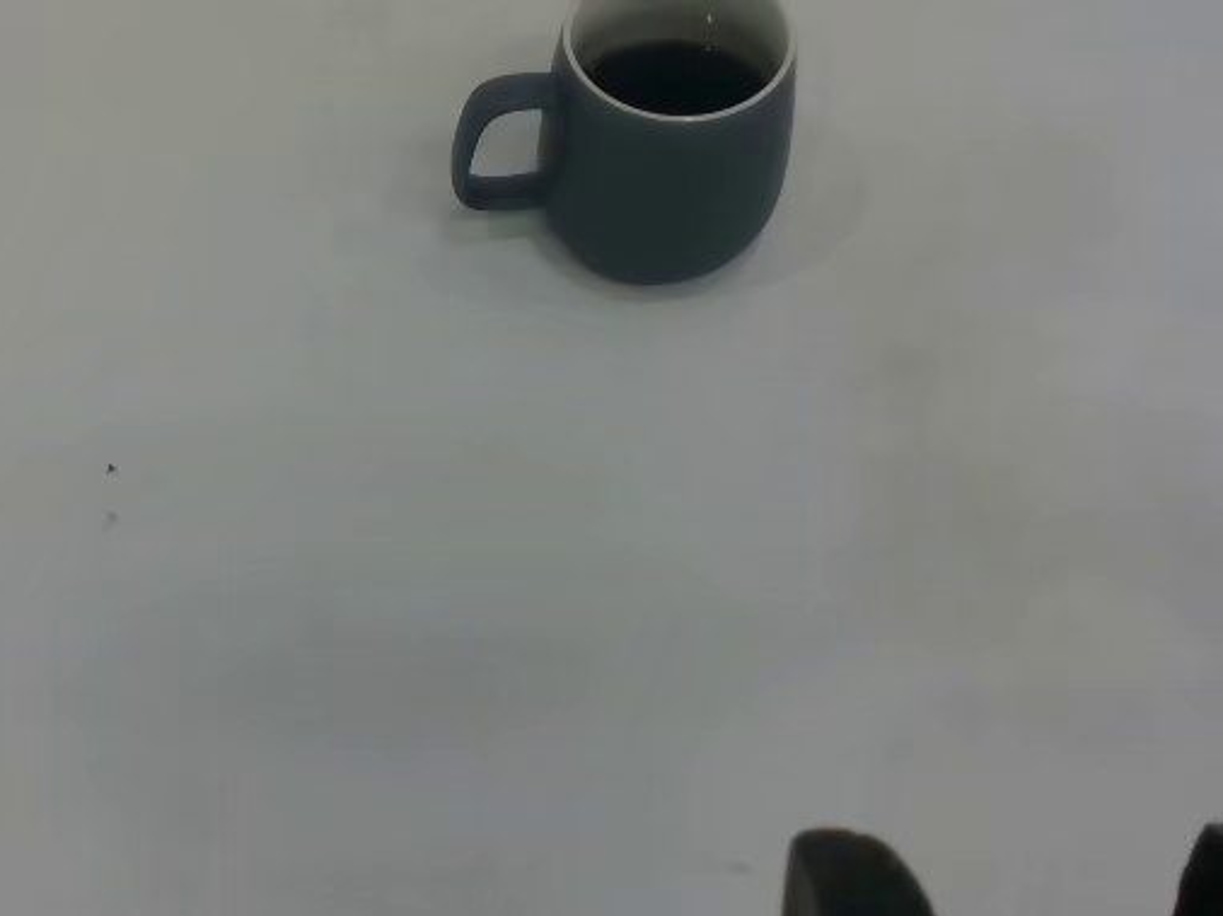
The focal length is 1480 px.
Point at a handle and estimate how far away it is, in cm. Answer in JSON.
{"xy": [528, 90], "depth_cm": 53.7}
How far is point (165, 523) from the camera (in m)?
0.53
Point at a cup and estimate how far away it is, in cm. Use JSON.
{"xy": [661, 97], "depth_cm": 54.3}
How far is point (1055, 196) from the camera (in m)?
0.58
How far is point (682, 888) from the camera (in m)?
0.47
